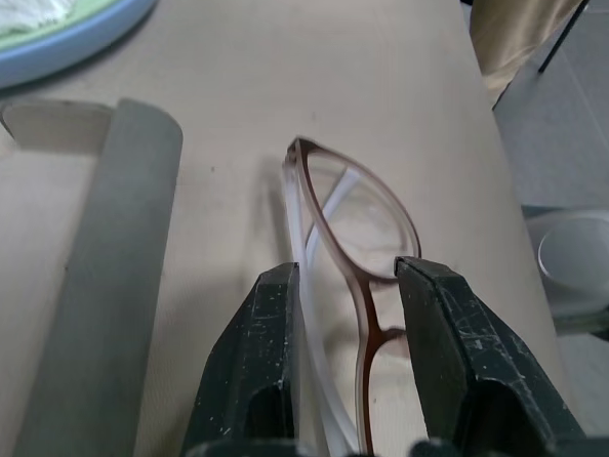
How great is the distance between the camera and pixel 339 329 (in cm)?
12.7

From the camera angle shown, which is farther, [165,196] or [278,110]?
[278,110]

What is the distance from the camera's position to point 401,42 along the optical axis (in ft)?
0.66

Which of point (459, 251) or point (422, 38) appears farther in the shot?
point (422, 38)

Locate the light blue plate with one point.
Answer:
[73, 44]

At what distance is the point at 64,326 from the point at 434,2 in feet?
0.76

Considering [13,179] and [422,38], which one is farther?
[422,38]

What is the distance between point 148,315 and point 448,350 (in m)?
0.09

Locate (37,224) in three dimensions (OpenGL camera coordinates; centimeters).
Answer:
(-8.6, 0.1, -13.0)

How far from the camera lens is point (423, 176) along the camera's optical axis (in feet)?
0.53

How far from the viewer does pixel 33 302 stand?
4.60 inches

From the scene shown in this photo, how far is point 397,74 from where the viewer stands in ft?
0.62

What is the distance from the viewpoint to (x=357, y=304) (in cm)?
11.2

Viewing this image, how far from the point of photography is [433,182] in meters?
0.16

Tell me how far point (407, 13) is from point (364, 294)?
0.562 ft

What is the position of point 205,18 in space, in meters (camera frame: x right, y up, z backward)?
(-0.048, 0.103, -0.196)

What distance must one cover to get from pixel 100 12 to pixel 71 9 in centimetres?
1.2

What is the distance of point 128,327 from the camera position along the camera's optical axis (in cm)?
11.0
